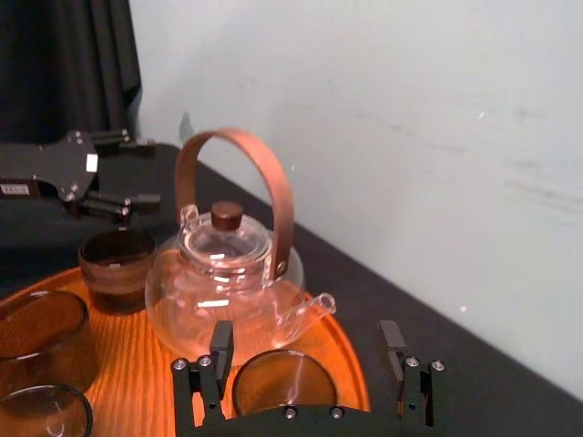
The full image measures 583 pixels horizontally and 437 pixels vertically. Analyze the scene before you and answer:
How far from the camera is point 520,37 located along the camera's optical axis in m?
0.297

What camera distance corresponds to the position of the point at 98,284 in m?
0.323

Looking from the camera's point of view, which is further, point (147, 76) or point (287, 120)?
point (147, 76)

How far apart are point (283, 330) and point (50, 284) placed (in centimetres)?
24.8

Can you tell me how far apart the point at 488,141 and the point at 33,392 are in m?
0.403

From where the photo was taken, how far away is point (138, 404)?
0.269 m

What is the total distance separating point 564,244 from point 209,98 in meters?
0.607

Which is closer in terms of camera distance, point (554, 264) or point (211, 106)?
point (554, 264)

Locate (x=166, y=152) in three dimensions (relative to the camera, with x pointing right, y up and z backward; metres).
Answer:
(-0.277, 0.156, -0.779)

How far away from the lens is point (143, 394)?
0.907ft

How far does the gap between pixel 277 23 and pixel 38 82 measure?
68.8 centimetres

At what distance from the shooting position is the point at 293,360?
0.796ft

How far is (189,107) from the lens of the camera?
0.751 metres

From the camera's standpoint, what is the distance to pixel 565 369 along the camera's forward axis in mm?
335

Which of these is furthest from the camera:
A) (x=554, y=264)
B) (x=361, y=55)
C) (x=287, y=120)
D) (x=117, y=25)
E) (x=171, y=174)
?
(x=117, y=25)

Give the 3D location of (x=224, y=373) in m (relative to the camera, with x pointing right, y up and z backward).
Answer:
(-0.029, -0.063, -0.151)

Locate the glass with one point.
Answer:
(285, 381)

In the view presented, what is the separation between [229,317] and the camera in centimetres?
27.8
